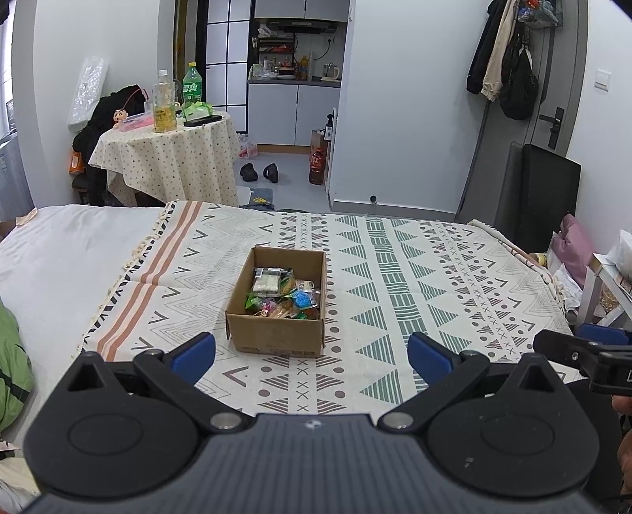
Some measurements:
[request] Say which is more distant from the camera: the dotted cloth at x=169, y=158 or the snacks at x=280, y=295.
a: the snacks
b: the dotted cloth
[reply] b
[request] Report the depth value at the patterned blanket at x=414, y=277.
a: 28.1 inches
b: 13.4 inches
c: 6.4 inches
[reply] a
[request] So how far away from us is the plain white sheet at x=70, y=245 in this picture?
a: 28.0 inches
b: 48.3 inches
[reply] a
[request] For the spot at pixel x=460, y=192 and the spot at pixel x=327, y=409, which is farther from the camera?
a: the spot at pixel x=460, y=192
b: the spot at pixel x=327, y=409
[reply] a
[request] Ranking the cardboard box at x=276, y=336 and the spot at pixel x=186, y=60 by distance from the camera, which comes out farther?
a: the spot at pixel x=186, y=60
b: the cardboard box at x=276, y=336
[reply] a
[request] Camera distance of the spot at pixel x=262, y=159?
a: 215.0 inches
b: 104.8 inches
[reply] b
[request] does the spot at pixel x=113, y=196 sit further than 21 inches away from the lens
a: Yes
b: No
[reply] a
[request] How far are the cardboard box at x=276, y=336 and the dotted cloth at x=169, y=158 from each other?
a: 92.9 inches
b: 53.2 inches
c: 30.4 inches
[reply] c
